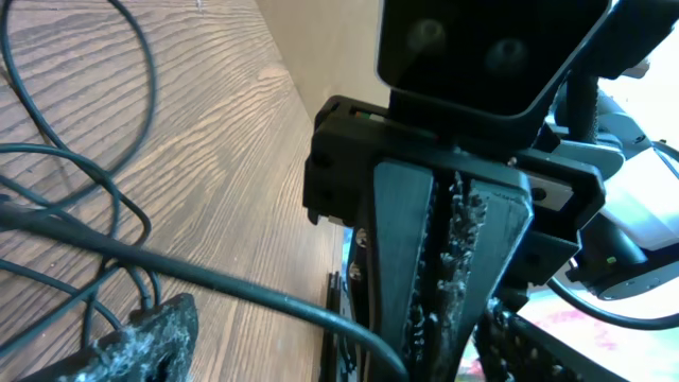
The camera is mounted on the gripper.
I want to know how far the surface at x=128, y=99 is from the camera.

12 in

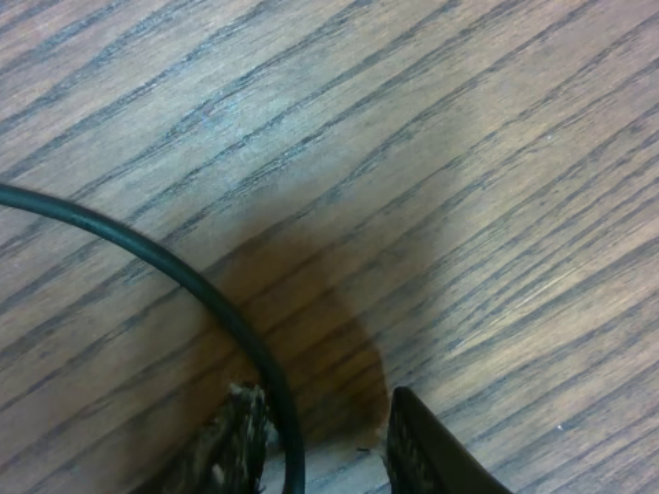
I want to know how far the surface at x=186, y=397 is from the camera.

4 in

